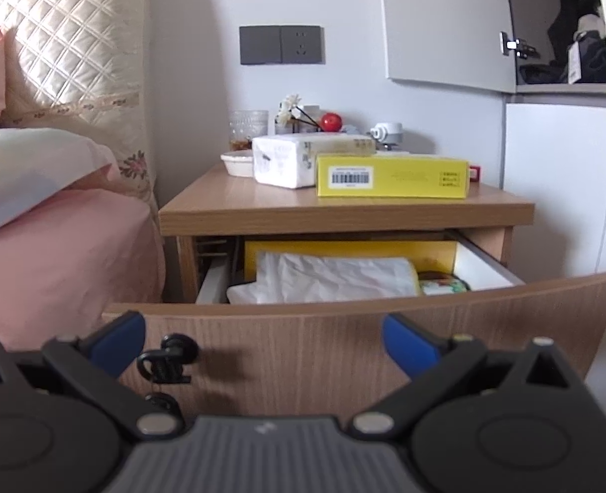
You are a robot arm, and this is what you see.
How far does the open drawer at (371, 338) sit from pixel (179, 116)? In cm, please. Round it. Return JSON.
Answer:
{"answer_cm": 67}
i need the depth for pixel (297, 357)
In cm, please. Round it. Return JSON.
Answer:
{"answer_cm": 22}
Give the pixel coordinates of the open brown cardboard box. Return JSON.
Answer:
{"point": null}
